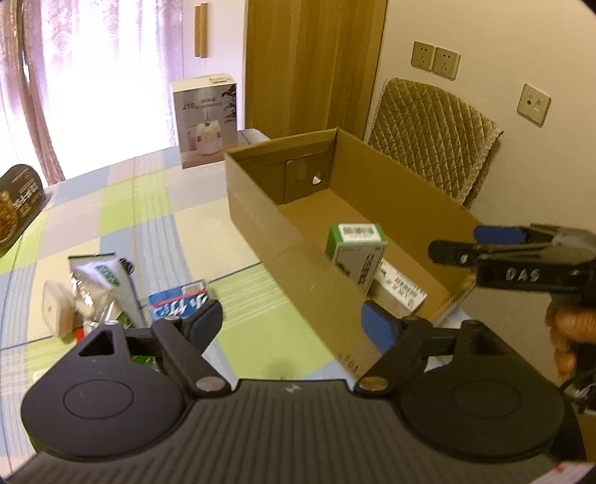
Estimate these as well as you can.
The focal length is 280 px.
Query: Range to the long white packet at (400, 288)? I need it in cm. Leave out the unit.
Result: 33.9
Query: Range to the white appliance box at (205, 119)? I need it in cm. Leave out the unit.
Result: 51.6
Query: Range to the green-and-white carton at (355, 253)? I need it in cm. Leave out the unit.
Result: 27.5
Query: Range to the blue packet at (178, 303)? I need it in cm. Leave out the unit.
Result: 29.9
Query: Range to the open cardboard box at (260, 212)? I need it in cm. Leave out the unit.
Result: 32.3
